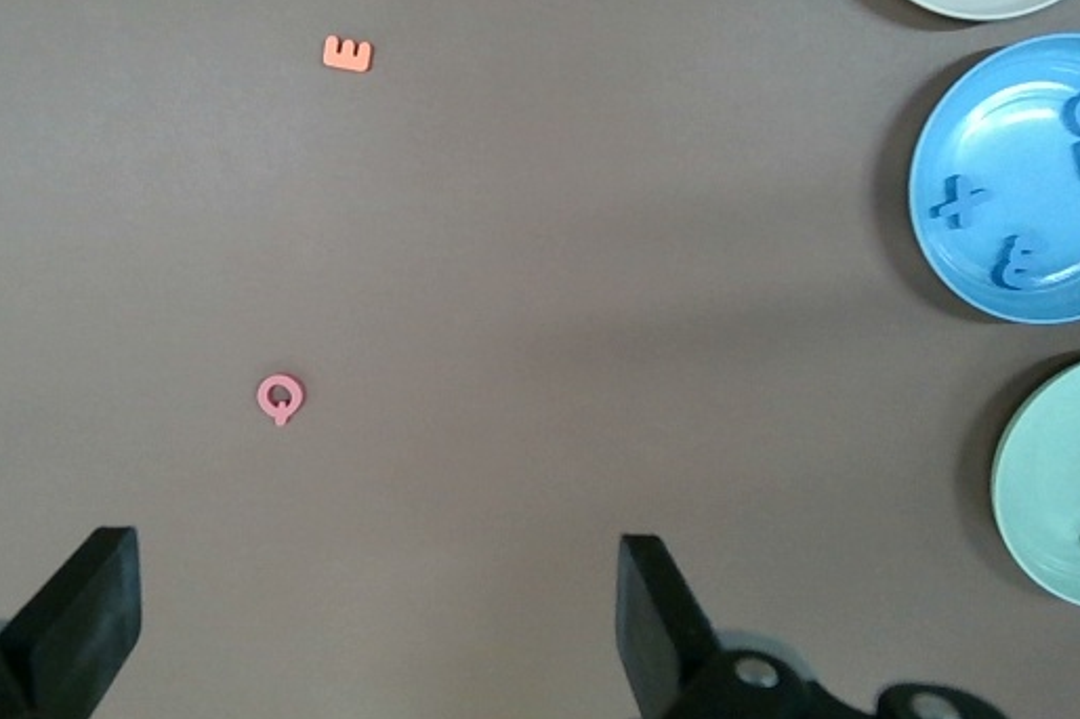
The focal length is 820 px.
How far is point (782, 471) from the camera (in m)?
0.608
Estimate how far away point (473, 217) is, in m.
0.588
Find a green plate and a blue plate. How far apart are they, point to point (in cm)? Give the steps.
Green plate: at (1036, 480), depth ≈ 59.3 cm
Blue plate: at (992, 150), depth ≈ 56.6 cm
Difference in the image plane ≈ 24.4 cm
Depth difference = 59.3 - 56.6 = 2.7 cm
Total distance = sqrt(difference in the image plane^2 + depth difference^2) = sqrt(24.4^2 + 2.7^2) = 24.5 cm
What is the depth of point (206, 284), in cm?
59.9
